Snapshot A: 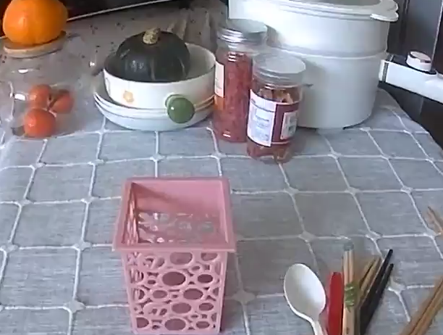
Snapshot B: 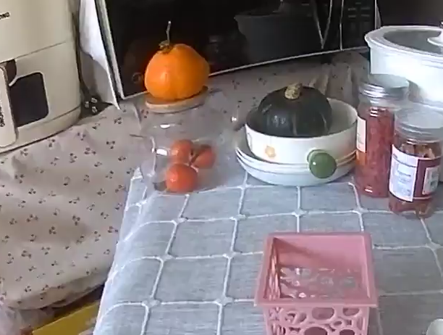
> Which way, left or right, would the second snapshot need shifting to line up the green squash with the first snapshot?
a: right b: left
b
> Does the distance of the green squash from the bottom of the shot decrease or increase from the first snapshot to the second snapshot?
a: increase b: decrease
b
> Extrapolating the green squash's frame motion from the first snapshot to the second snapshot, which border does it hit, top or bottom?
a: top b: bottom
b
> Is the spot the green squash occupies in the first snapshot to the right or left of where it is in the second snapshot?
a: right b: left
b
